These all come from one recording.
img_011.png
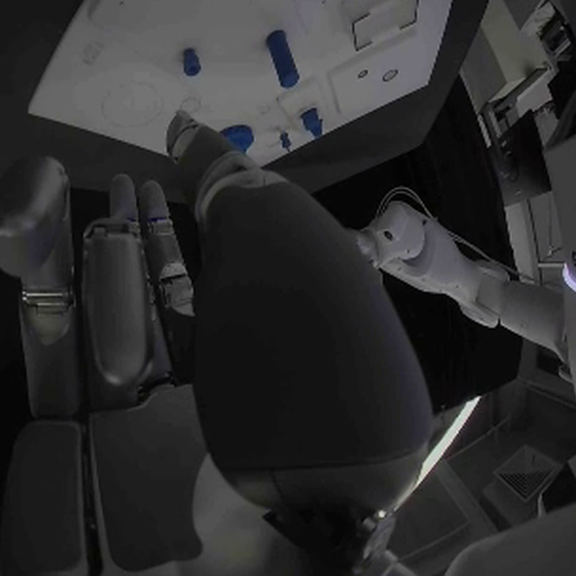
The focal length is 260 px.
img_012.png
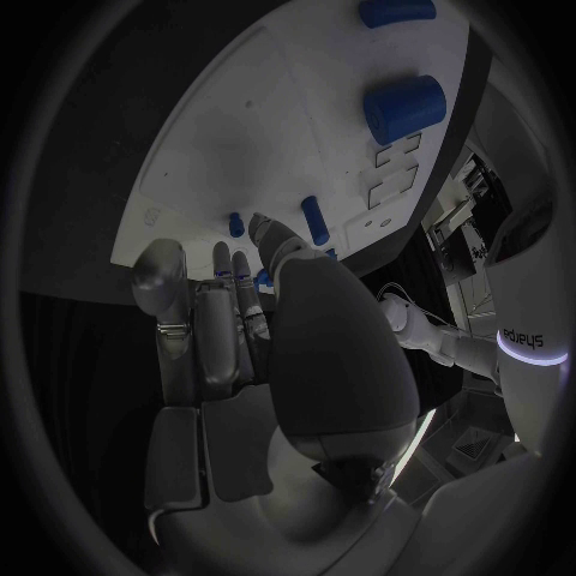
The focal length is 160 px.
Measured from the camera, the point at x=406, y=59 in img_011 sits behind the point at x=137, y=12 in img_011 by 16 cm.
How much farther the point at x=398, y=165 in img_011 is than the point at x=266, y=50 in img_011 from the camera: 115 cm.
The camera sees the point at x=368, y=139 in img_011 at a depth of 51 cm.
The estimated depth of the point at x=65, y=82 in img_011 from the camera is 11 cm.
